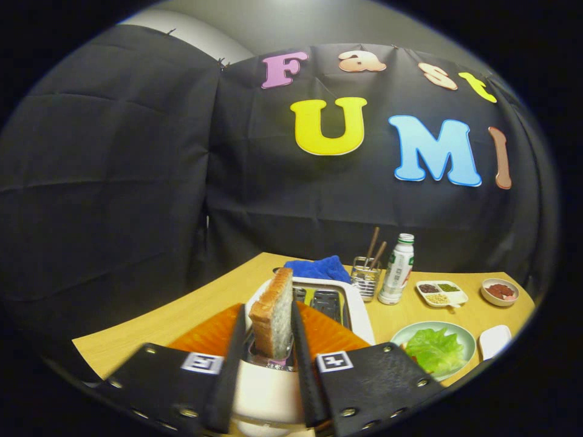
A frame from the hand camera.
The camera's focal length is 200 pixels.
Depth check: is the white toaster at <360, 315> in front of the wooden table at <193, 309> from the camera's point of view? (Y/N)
Y
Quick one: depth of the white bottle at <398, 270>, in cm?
40
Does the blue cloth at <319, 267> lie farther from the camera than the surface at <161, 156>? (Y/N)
N
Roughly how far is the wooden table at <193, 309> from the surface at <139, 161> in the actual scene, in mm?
655
